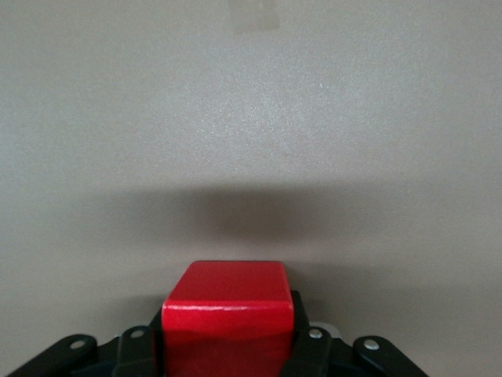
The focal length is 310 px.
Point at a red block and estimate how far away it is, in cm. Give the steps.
Position in the image: (227, 313)
Edges: (162, 318), (292, 318)
Span in pixels = 292 - 162 = 130 px
Physical span ≈ 4.8 cm
Distance from the camera = focal length × physical span / span in pixels = 310 × 4.8 / 130 = 11.4 cm
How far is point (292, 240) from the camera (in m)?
0.155
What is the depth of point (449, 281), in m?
0.155
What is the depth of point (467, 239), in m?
0.152
